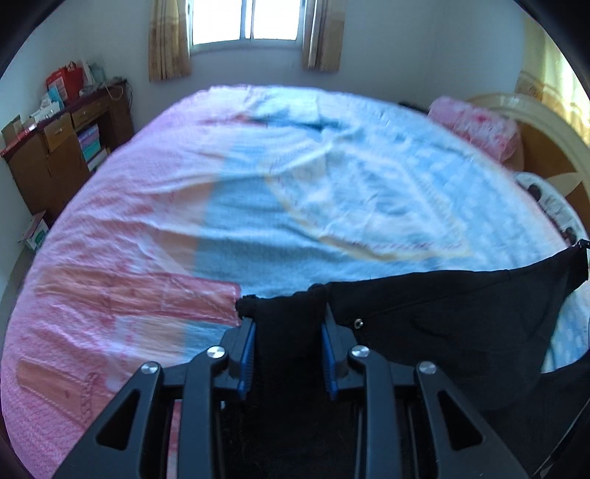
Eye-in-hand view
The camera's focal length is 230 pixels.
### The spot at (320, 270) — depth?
~227 mm

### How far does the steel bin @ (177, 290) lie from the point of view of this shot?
Not in view

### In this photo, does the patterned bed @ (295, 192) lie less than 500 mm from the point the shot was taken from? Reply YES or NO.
YES

